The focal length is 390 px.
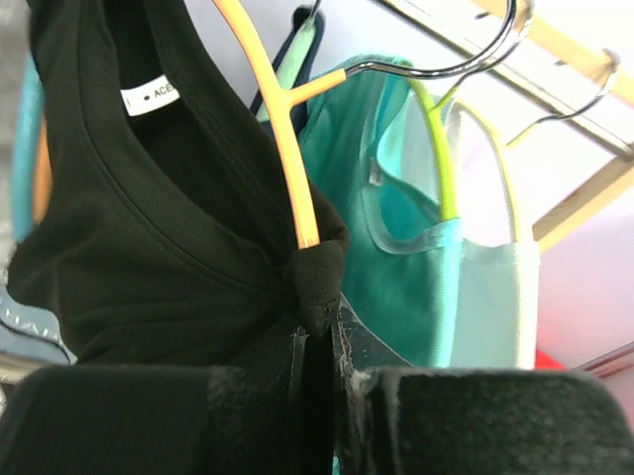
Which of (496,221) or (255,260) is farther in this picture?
(496,221)

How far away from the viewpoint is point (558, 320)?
0.71 meters

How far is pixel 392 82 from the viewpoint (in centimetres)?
33.0

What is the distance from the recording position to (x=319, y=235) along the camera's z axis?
0.13 metres

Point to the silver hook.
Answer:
[451,71]

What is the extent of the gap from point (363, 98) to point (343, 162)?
0.07 metres

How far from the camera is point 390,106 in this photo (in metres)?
0.33

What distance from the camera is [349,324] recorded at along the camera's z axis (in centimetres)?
10.2

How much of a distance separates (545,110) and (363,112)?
0.530 feet

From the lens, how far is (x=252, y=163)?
158mm

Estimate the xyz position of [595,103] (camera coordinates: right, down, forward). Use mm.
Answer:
(165, -83, 229)

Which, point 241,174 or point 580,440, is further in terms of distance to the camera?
point 241,174

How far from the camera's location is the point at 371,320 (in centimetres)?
27.0

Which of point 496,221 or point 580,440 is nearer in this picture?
point 580,440

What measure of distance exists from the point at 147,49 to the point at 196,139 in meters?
0.04

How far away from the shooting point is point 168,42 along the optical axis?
161 mm

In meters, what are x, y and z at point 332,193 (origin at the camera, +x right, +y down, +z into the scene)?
(0.013, -0.052, 0.411)
